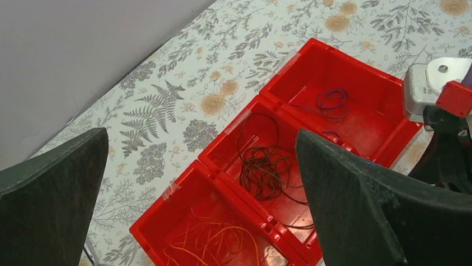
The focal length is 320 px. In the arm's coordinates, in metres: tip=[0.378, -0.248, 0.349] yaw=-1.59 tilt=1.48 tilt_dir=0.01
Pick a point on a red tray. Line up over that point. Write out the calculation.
Red tray: at (377, 129)
Spot straight below the gripper: (264, 248)
Offset right in the picture ≈ 0.171 m
Offset up in the picture ≈ 0.148 m
Picture right, in the arm's axes = (cos(yaw), sin(yaw)) = (cos(-1.59), sin(-1.59)) = (-0.019, -1.000)
Picture up, in the arm's axes = (-sin(yaw), cos(yaw)) = (1.000, -0.019)
Move = offset right · picture right + offset up · picture up = 0.171 · (-0.019, -1.000) + 0.148 · (1.000, -0.019) = (0.145, -0.174) m
Target = tip + move = (0.378, -0.248) + (0.145, -0.174) = (0.523, -0.422) m
Length of the move = √(0.145² + (-0.174)²) = 0.226 m
Lined up to begin with (within 0.02 m)? 0.226 ≥ 0.02, so no
